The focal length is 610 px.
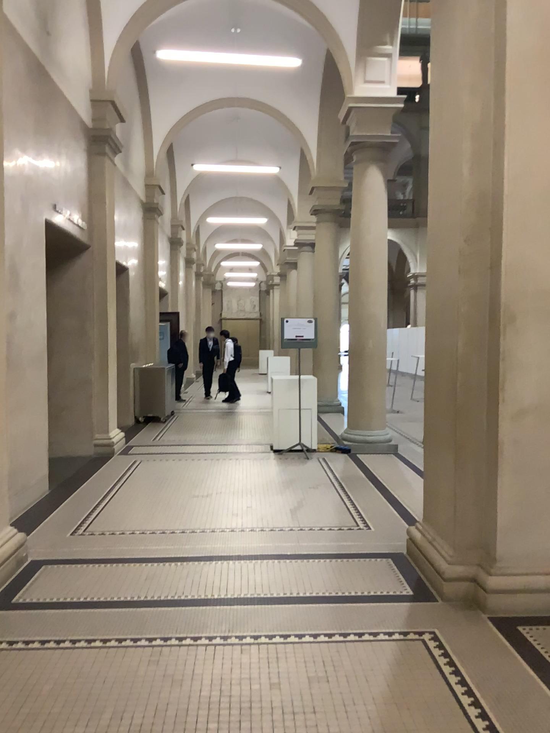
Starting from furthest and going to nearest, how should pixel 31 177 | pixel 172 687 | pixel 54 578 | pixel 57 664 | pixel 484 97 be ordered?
pixel 31 177
pixel 54 578
pixel 484 97
pixel 57 664
pixel 172 687

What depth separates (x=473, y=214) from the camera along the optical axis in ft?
11.9

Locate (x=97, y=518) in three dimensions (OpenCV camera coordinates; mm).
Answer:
(-1440, 1305, 4969)

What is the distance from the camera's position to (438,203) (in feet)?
12.1

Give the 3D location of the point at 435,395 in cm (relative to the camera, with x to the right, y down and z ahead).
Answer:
(100, 23, 375)

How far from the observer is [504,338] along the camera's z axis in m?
3.49

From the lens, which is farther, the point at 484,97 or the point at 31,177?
the point at 31,177

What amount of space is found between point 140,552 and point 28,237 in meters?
2.37

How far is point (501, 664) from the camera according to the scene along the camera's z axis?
290 cm

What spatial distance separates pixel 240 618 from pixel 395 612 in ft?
2.85

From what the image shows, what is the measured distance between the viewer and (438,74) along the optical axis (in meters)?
3.71

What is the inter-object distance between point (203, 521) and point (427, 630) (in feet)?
7.25

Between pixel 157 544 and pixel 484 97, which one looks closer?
pixel 484 97

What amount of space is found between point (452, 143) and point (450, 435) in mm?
1760

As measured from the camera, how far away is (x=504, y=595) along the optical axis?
11.3 ft

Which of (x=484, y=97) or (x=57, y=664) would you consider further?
(x=484, y=97)

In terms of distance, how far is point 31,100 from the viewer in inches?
173

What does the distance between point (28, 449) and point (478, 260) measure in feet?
11.1

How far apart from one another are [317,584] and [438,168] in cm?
267

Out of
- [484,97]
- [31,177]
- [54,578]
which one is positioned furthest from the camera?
[31,177]

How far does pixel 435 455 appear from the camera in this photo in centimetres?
375

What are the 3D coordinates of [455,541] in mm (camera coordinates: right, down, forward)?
(1105, 1112, 3703)

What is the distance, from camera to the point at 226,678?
2.77 metres
